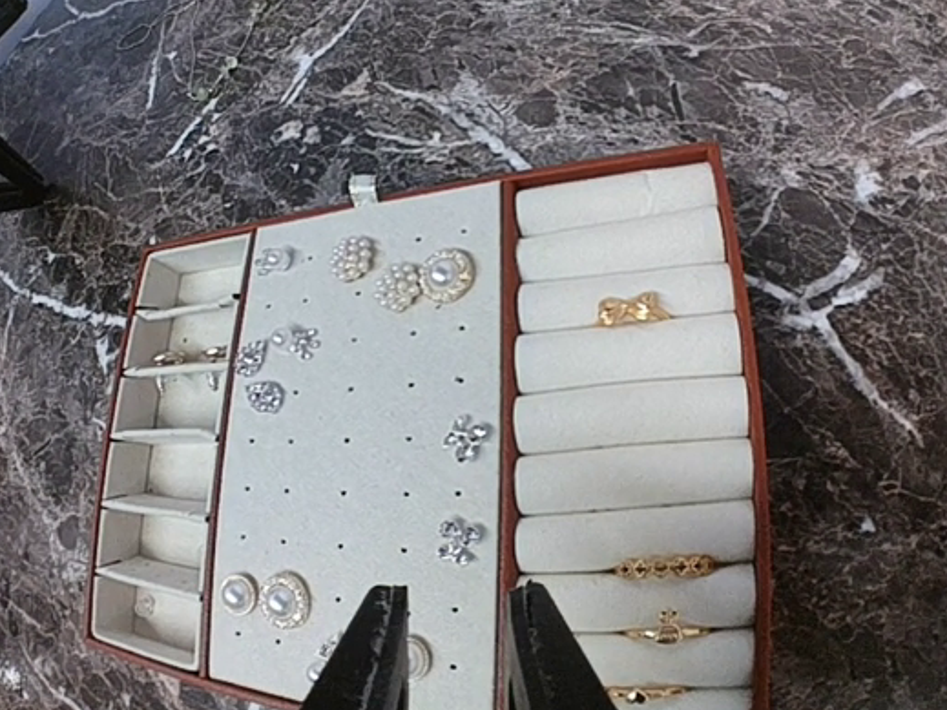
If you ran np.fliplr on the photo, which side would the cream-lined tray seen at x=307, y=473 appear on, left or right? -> right
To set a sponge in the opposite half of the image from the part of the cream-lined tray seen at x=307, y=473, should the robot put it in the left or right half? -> right
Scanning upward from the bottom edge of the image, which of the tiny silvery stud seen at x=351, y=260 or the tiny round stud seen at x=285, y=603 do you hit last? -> the tiny silvery stud
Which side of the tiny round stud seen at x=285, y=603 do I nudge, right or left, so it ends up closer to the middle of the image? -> left
